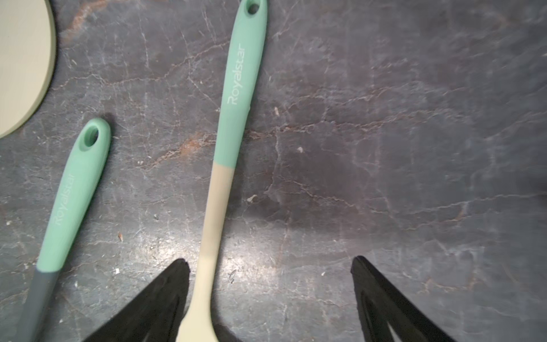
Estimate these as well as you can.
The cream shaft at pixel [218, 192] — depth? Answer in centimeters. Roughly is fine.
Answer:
Approximately 12 cm.
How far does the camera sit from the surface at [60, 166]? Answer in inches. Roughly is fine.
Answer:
Close to 6 in.
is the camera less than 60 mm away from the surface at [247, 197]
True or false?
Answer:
False
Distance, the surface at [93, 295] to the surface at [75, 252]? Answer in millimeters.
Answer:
I'd say 33 mm.
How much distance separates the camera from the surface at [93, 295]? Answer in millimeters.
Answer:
About 146 mm from the camera.
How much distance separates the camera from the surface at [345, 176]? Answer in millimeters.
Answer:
The surface at [345, 176] sits about 136 mm away.
